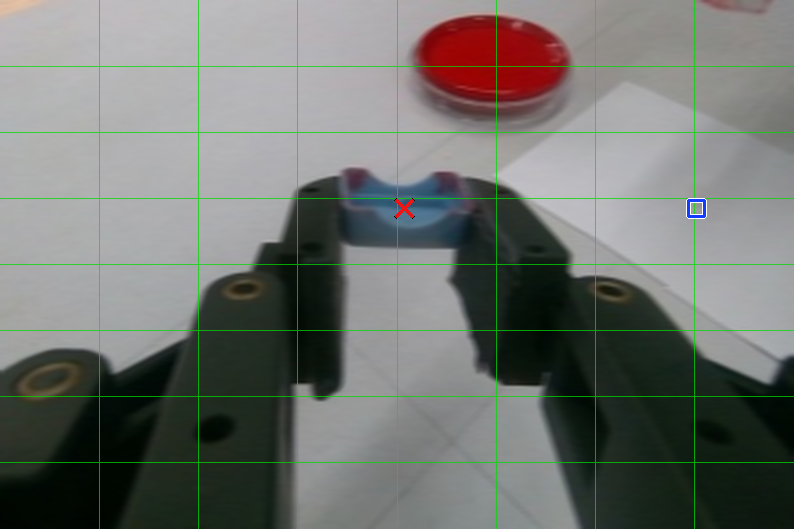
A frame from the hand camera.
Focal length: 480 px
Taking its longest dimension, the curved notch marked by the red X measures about 2.2 centimetres.
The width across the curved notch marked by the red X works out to 1.1 centimetres.
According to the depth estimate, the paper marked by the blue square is 19.4 centimetres from the camera.
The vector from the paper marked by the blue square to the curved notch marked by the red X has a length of 16.8 centimetres.
